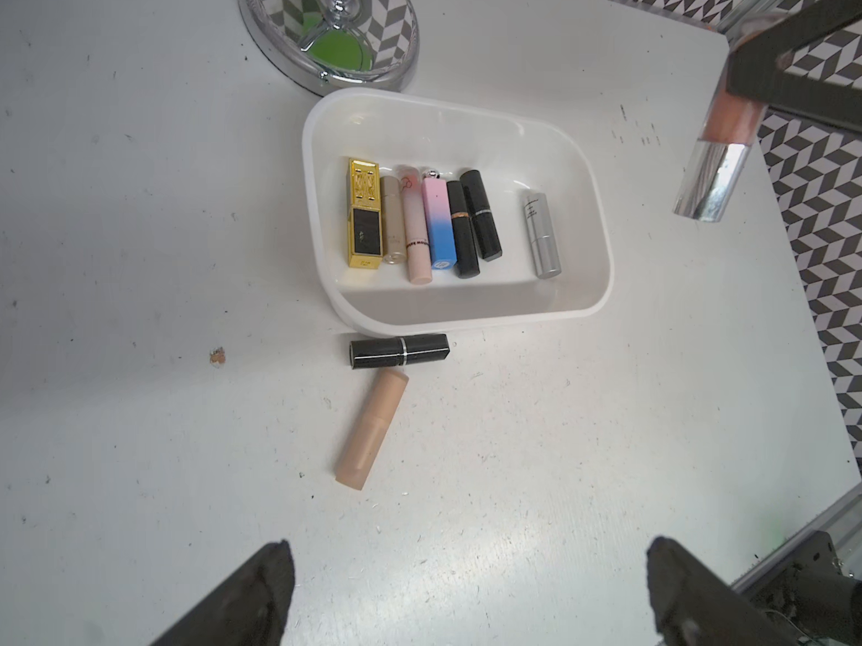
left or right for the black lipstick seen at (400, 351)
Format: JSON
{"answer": "left"}
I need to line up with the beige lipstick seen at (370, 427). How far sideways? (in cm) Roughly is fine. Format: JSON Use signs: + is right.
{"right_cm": -6}
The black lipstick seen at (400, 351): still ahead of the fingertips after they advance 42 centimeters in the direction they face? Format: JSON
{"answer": false}
